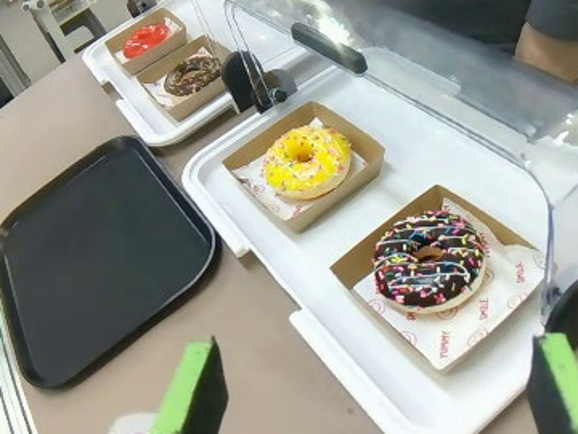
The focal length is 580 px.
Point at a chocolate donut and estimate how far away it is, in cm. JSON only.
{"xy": [429, 259], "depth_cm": 45.6}
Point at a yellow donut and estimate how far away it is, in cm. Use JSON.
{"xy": [309, 159], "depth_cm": 60.4}
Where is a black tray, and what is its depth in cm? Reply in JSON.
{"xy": [108, 246], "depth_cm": 63.6}
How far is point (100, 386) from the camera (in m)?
0.50
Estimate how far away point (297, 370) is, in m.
0.46
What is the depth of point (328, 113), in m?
0.64
